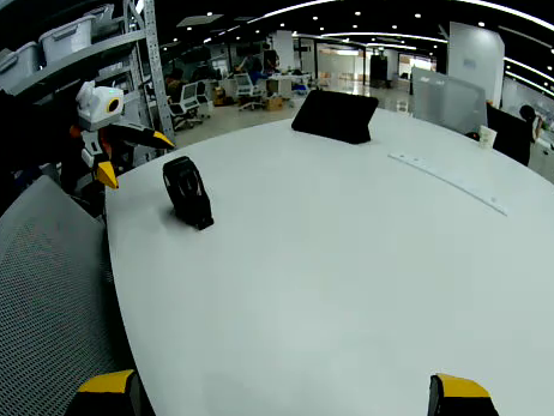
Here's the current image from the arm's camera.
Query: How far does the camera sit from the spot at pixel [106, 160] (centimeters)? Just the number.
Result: 31.6
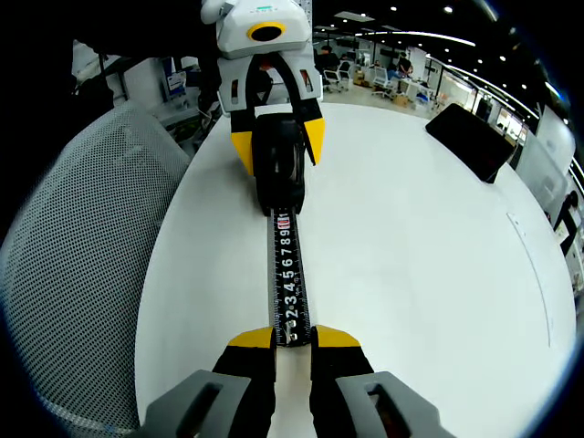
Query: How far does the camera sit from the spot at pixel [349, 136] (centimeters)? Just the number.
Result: 27.7
